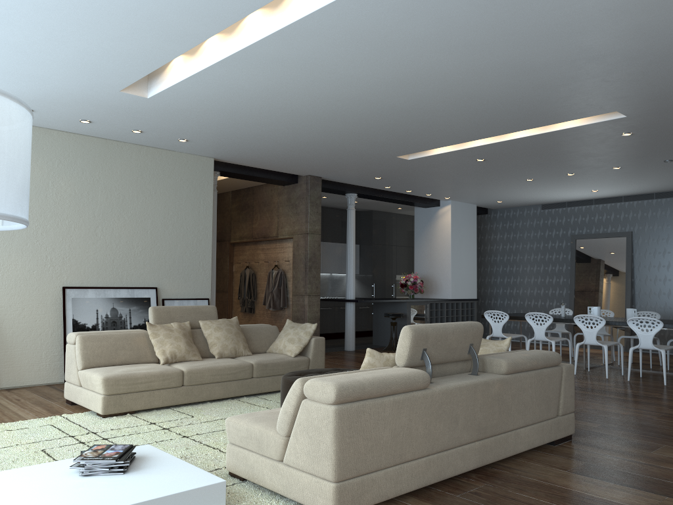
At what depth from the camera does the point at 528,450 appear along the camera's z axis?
167 inches

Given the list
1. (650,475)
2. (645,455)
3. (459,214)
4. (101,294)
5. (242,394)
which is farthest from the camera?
(459,214)

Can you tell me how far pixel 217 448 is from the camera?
415 cm

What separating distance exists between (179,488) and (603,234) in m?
10.8

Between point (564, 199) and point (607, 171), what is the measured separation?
296 centimetres

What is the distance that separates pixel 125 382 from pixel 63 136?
3434 mm

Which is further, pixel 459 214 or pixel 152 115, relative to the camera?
pixel 459 214

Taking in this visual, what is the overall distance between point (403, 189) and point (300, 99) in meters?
5.40

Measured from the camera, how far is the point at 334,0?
12.2 feet

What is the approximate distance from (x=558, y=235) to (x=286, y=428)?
1054 cm

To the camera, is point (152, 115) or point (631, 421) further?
point (152, 115)

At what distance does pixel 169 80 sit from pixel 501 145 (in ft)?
13.8

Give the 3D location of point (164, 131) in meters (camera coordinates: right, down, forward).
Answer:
(-2.05, -1.44, 6.96)

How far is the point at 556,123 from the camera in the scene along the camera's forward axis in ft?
22.1

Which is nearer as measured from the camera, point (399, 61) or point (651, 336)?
point (399, 61)

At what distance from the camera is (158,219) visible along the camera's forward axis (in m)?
7.77

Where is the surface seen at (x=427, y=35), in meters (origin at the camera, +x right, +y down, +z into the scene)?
(0.66, -1.57, 4.22)

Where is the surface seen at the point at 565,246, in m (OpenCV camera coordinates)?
(4.80, -0.12, 12.21)

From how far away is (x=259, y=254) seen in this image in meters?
10.7

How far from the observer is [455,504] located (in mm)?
3177

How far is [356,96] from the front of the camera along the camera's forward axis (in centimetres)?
559

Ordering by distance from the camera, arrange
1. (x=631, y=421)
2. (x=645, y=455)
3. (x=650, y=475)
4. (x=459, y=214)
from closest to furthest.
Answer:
(x=650, y=475), (x=645, y=455), (x=631, y=421), (x=459, y=214)

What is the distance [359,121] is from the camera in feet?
21.1
